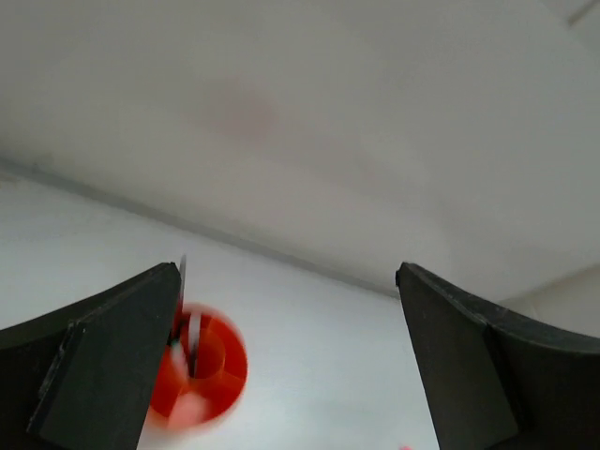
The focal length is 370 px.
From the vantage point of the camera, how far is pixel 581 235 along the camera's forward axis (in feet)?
2.350

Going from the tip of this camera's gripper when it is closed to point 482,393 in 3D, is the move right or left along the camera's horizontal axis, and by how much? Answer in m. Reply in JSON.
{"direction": "right", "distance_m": 0.047}

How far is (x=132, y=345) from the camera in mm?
110

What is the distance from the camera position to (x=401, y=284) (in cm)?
14.9

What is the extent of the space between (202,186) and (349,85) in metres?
0.291

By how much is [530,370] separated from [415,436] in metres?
0.759

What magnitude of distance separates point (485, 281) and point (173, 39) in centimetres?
81.8

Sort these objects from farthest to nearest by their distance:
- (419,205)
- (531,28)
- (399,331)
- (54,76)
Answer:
(399,331) → (419,205) → (54,76) → (531,28)

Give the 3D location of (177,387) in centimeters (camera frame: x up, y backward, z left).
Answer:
(-18.4, -42.7, 14.6)

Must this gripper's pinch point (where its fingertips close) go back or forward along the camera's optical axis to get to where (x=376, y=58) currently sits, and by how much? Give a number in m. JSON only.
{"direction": "forward", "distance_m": 0.272}

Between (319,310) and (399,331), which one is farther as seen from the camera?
(399,331)

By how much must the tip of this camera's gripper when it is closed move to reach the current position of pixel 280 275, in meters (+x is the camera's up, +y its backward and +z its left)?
(-0.072, -0.571, 0.037)

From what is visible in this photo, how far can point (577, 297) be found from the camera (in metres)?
0.821

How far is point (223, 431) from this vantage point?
0.519 meters

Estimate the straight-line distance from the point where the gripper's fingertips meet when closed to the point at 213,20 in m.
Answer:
0.350

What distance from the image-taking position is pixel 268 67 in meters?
0.432

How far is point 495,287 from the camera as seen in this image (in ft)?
2.943

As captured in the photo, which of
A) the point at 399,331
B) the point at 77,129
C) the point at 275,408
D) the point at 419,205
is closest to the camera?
the point at 77,129

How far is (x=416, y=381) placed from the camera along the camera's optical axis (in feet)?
2.556

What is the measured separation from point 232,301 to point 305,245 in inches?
7.64

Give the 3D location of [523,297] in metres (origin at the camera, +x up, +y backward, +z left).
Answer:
(-0.172, -0.927, -0.563)

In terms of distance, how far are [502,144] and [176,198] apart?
1.706 feet

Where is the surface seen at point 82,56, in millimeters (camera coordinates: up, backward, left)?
(202, -422, 257)

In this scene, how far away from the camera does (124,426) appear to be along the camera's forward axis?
10.5 centimetres

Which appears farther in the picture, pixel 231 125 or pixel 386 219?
pixel 386 219

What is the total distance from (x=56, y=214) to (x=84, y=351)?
0.558 m

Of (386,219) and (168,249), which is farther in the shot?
(386,219)
